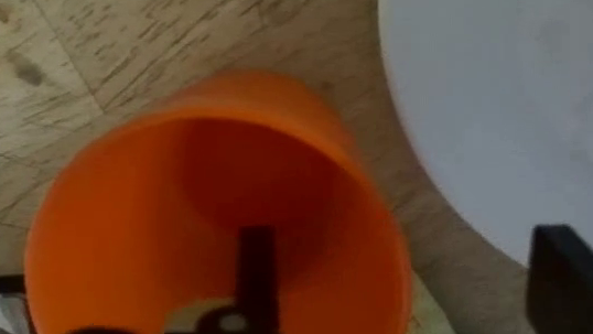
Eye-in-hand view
Estimate how far from the lens the saucer at (x=507, y=32) is. In millimetres, please. No need to be exact.
roughly 215 mm
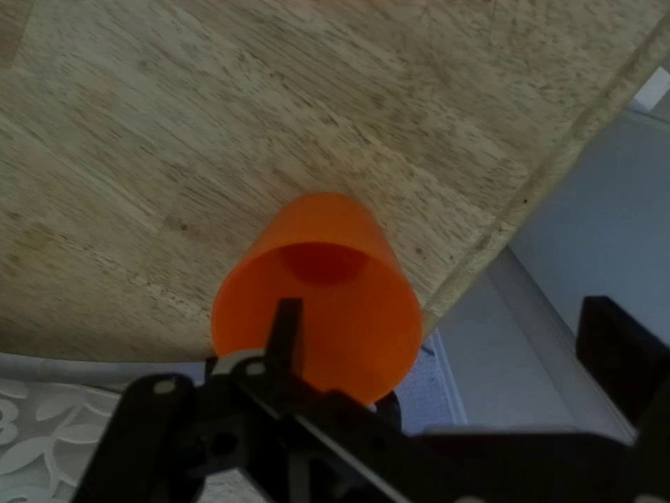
Estimate how far from the lens the orange cup at (x=352, y=308) is. In millimetres, please. No need to be exact.
roughly 239 mm
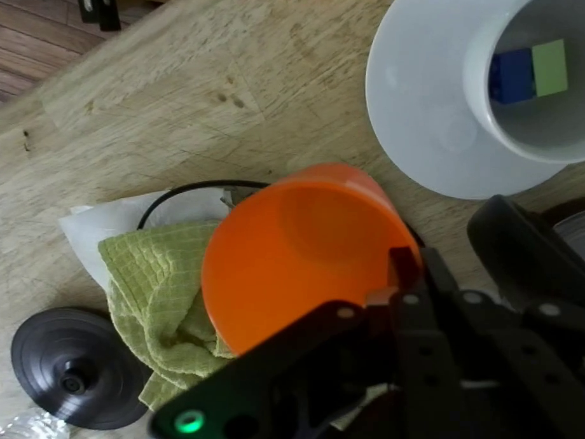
Estimate how far from the lens pixel (x=300, y=73) is. In millimetres, please. No need to be exact.
roughly 360 mm
